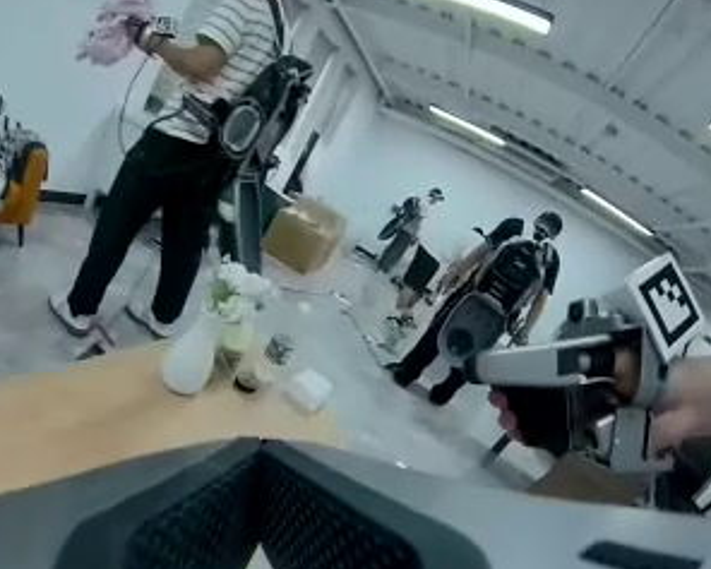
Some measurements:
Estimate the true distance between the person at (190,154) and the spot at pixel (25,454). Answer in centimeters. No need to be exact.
Around 99 cm.

